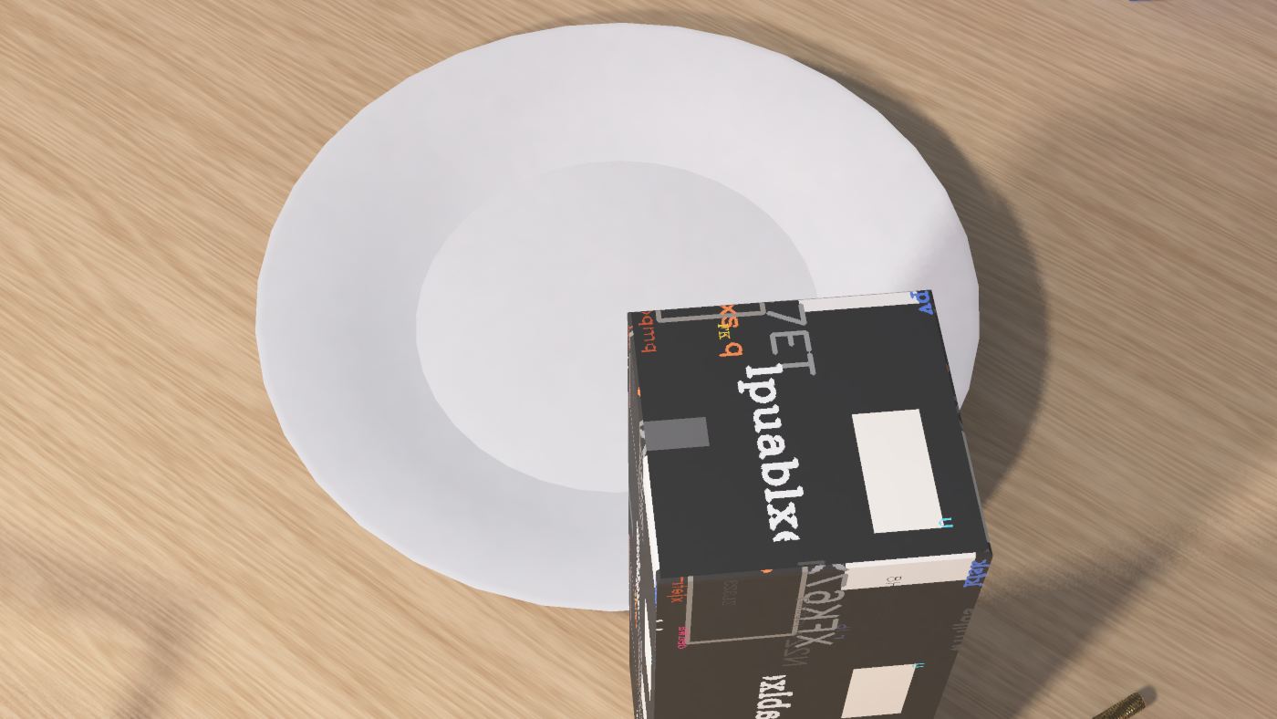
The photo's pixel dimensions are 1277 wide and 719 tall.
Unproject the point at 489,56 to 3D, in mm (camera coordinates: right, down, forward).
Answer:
(-59, -120, 689)

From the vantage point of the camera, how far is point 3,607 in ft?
1.906

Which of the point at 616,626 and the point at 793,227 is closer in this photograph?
the point at 616,626

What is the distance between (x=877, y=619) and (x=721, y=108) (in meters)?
0.337

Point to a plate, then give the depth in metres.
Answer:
[534, 263], 0.656 metres

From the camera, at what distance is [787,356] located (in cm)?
39.5

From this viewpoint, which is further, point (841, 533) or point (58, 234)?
point (58, 234)

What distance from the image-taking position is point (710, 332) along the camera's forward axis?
0.398m

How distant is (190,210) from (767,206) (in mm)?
223

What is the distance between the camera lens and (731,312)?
1.317 ft

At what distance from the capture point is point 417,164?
0.671 meters

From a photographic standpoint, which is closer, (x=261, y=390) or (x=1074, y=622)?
(x=1074, y=622)

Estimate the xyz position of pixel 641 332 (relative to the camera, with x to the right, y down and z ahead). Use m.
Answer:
(0.001, -0.006, 0.398)

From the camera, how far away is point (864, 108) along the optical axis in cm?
67.2

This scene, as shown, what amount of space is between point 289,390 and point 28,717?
0.443 ft

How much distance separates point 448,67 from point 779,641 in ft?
1.171

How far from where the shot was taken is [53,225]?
2.200ft

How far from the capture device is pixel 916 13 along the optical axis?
73.4 centimetres
